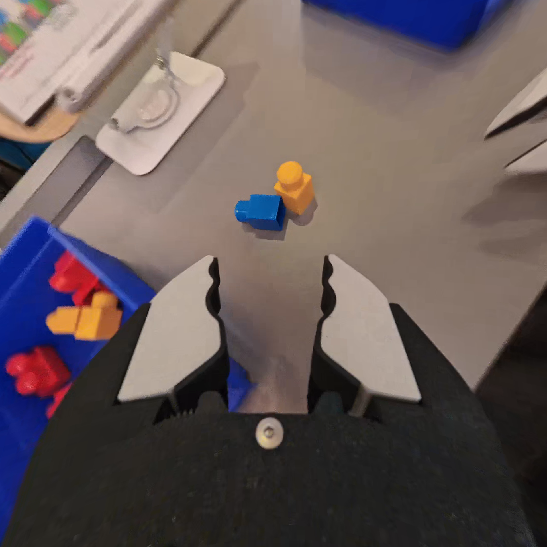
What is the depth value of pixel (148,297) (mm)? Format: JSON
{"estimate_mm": 249}

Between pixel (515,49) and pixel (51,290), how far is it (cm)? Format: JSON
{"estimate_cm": 63}

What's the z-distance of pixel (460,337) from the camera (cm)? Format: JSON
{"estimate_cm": 21}

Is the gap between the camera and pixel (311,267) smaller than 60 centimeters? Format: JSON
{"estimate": true}

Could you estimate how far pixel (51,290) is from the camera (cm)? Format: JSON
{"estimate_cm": 30}

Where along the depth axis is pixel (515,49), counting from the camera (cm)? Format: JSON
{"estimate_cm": 27}

